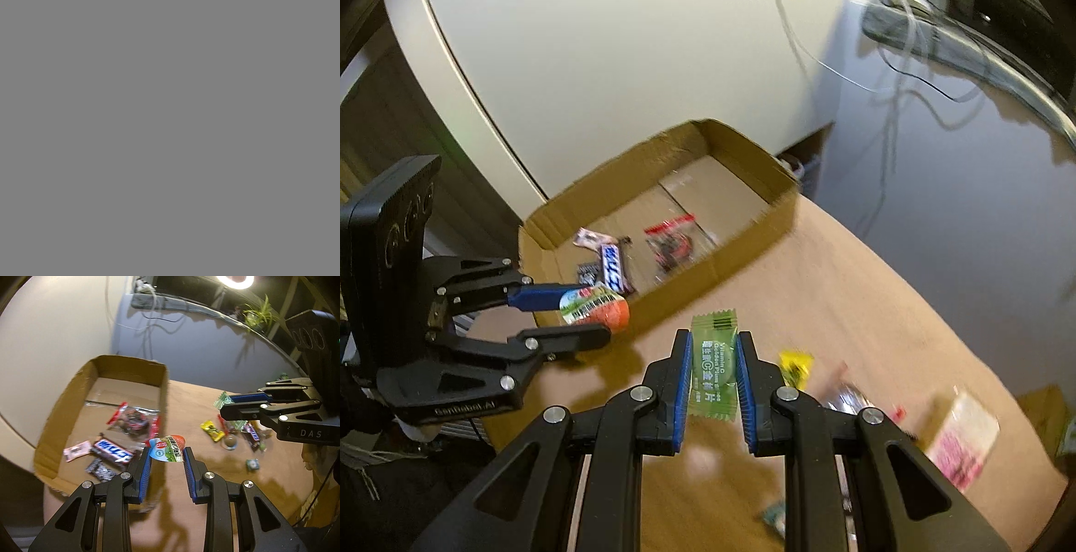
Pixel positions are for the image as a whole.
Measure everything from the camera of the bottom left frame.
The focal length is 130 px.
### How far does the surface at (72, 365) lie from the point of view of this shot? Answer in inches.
Around 8.7 in.

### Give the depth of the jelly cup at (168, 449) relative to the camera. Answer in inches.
4.5 in from the camera.

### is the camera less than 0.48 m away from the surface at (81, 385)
yes

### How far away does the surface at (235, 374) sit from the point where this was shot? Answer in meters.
The surface at (235, 374) sits about 0.728 m away.

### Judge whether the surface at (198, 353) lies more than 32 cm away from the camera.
yes

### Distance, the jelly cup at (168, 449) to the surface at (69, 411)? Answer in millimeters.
About 188 mm, straight-line.

